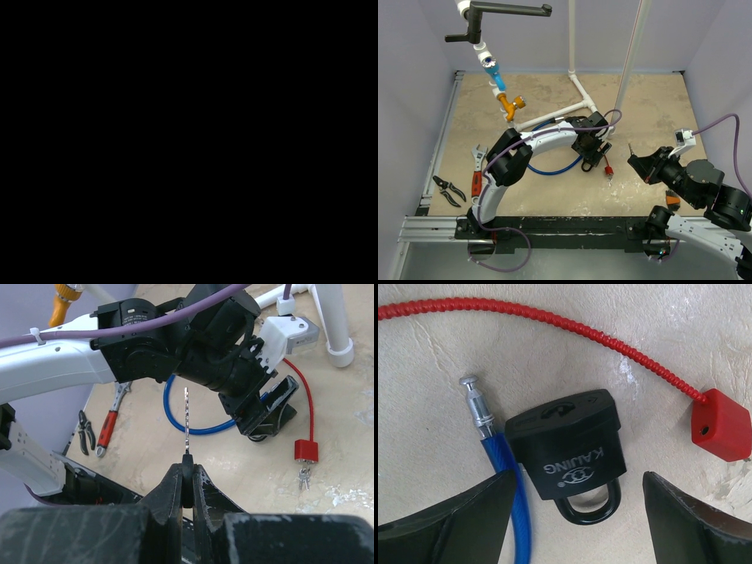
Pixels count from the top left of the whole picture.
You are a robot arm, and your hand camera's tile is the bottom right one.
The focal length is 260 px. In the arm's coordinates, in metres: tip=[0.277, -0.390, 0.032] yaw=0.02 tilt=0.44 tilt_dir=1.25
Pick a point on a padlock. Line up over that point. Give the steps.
Padlock: at (566, 445)
Going straight down, the gripper lands at: (578, 475)
Gap right in the picture ≈ -0.006 m
Gap up in the picture ≈ 0.026 m
Picture right, in the arm's axes = (cos(yaw), sin(yaw)) = (cos(0.02), sin(0.02)) = (1.000, 0.020)
Picture up, in the arm's axes = (-sin(yaw), cos(yaw)) = (-0.020, 1.000)
Move = gap right × picture right + gap up × picture up = -0.006 × (1.000, 0.020) + 0.026 × (-0.020, 1.000) = (-0.007, 0.026) m
Target = tip + move = (0.277, -0.390) + (-0.007, 0.026) = (0.270, -0.364) m
Length of the move = √((-0.007)² + 0.026²) = 0.027 m
Lined up to begin with (within 0.02 m)? 0.027 ≥ 0.02, so no
